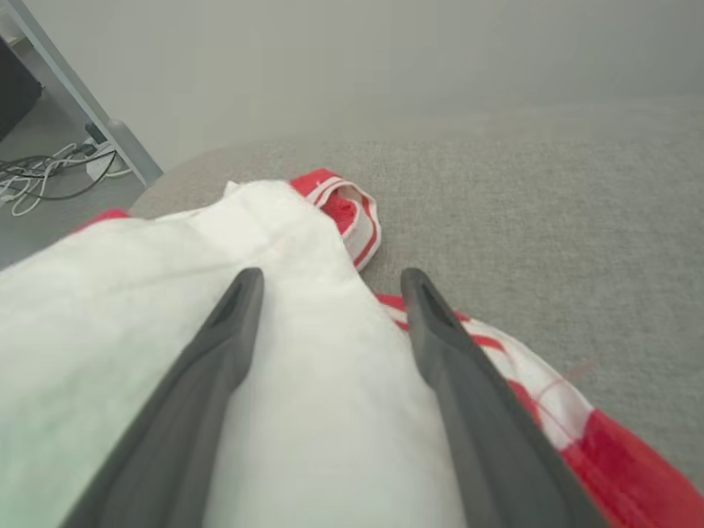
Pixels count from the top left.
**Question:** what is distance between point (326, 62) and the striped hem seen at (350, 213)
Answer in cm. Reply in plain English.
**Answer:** In the real scene, point (326, 62) and the striped hem seen at (350, 213) are separated by 41.1 cm, point to point.

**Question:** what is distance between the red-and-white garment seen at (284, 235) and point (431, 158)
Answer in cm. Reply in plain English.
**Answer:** In the real scene, the red-and-white garment seen at (284, 235) and point (431, 158) are separated by 11.8 cm, point to point.

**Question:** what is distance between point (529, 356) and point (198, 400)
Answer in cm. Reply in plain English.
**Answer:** In the real scene, point (529, 356) and point (198, 400) are separated by 9.1 cm, point to point.

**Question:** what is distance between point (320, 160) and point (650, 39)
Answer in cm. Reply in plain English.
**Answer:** In the real scene, point (320, 160) and point (650, 39) are separated by 42.9 cm, point to point.

